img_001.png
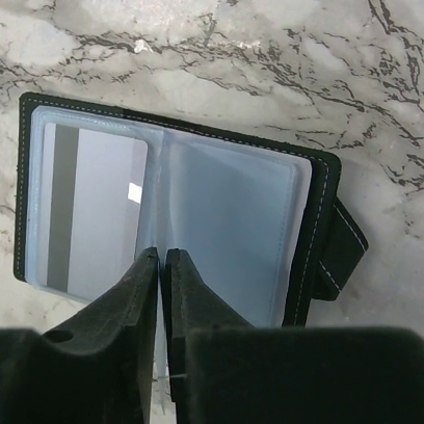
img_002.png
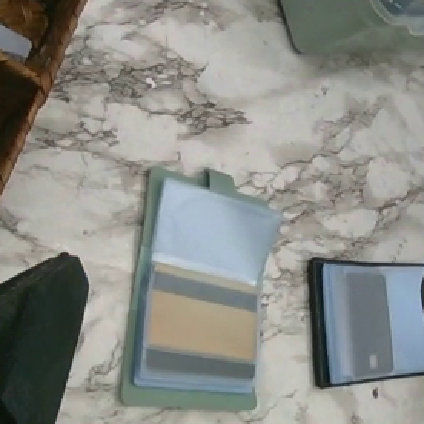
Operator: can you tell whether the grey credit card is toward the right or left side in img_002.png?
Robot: right
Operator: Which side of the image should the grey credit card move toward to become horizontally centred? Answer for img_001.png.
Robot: right
